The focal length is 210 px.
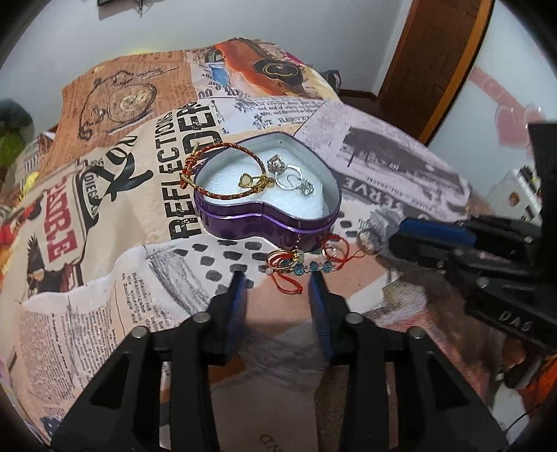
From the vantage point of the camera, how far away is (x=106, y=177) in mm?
186

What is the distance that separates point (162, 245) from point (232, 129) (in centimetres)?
15.1

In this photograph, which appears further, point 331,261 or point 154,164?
point 154,164

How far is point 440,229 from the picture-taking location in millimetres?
109

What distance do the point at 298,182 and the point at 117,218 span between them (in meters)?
0.15

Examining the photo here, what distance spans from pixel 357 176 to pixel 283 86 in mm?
475

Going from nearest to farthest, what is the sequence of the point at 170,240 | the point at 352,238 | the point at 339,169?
the point at 170,240 < the point at 352,238 < the point at 339,169

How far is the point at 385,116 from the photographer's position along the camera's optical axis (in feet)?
5.43

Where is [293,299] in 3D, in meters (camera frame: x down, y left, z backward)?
(0.045, -0.009, -0.121)

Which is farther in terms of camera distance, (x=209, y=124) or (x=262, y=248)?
(x=209, y=124)

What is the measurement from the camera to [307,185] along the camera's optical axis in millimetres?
154

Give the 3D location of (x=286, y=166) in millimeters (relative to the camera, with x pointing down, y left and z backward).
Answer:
(-45, -6, -163)

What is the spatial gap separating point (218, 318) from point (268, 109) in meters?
0.25

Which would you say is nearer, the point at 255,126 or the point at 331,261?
the point at 331,261

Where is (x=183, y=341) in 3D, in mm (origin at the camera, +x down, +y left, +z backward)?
(41, 34, -62)

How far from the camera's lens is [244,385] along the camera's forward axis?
0.272 ft

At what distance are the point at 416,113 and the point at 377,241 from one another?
1967 millimetres

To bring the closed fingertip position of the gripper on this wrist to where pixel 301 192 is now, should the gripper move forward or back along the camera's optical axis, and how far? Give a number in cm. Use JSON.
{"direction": "forward", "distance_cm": 2.0}

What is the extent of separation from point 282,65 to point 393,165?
1.777 feet

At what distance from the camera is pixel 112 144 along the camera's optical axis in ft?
0.99

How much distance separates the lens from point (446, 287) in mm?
111

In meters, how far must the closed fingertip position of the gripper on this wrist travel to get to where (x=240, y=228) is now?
0.04

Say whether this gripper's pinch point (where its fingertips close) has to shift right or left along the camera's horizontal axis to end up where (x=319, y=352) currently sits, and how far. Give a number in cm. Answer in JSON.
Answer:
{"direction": "right", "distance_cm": 2.2}

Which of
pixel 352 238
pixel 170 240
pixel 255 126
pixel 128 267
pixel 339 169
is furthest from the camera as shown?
pixel 255 126

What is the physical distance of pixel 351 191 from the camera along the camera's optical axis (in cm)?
18.6

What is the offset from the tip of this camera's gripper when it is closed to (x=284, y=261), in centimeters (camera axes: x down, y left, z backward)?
(-1.0, -0.4, -0.9)

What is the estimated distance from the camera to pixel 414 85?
129.3 cm
